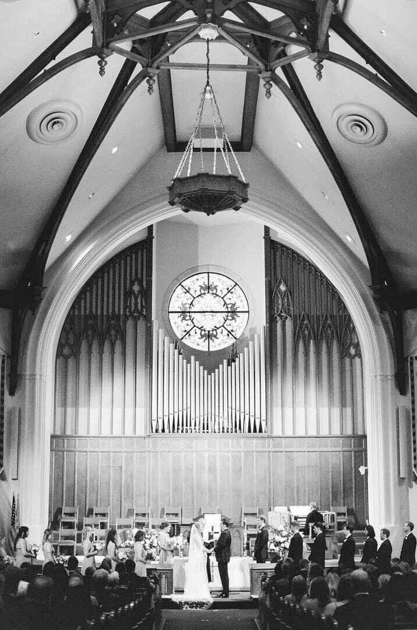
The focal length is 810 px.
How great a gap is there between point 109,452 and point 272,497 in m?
3.88

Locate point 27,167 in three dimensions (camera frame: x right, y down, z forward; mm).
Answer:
(-2915, -2380, 13055)

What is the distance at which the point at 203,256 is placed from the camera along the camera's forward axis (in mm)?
20141

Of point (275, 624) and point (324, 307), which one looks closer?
point (275, 624)

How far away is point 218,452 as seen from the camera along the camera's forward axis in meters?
18.6

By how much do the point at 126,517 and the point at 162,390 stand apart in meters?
2.96

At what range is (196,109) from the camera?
15477mm

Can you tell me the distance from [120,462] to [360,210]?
8.11 m

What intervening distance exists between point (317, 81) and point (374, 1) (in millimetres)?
2863

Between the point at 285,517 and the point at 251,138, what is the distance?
792 centimetres

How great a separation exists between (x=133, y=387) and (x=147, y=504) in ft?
8.86

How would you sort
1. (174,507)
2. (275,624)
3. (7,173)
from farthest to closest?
(174,507)
(7,173)
(275,624)

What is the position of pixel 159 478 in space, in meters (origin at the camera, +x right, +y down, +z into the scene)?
(-1.12, 3.73, 18.50)

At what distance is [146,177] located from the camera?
16.9 m

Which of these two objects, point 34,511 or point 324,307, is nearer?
point 34,511

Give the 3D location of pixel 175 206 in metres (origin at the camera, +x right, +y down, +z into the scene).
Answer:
(-0.69, -2.25, 16.89)

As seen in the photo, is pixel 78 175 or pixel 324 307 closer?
pixel 78 175

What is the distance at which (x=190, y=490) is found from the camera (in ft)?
60.6

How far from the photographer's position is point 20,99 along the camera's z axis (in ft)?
35.6

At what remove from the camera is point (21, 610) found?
518 centimetres

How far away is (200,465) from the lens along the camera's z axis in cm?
1858

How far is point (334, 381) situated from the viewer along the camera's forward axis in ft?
62.5

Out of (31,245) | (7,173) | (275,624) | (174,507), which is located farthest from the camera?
(174,507)
